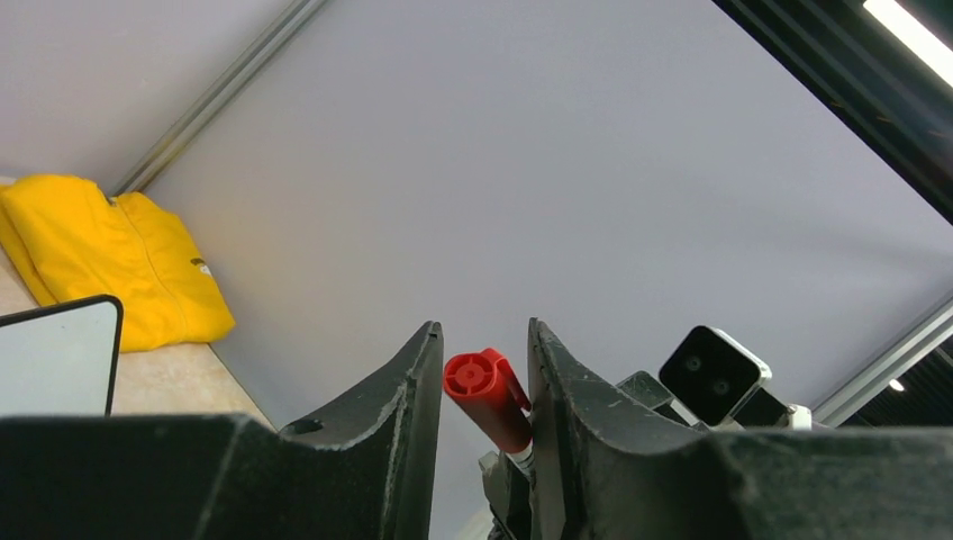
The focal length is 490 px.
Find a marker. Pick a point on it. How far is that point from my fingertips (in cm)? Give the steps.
Where the fingertips would meet: at (484, 333), depth ≈ 14.9 cm
Marker: at (481, 385), depth ≈ 10.6 cm
Forward = object depth - fingertip depth = 10.6 - 14.9 = -4.3 cm
Right of the fingertips ≈ -0.1 cm
Down from the fingertips ≈ 0.6 cm
Distance = √(forward² + right² + down²) = √((-4.3)² + (-0.1)² + 0.6²) = 4.3 cm
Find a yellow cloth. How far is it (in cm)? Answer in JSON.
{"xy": [90, 244], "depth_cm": 63.8}
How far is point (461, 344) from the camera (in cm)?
77.9
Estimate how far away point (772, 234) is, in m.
0.715
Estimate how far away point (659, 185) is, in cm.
73.9
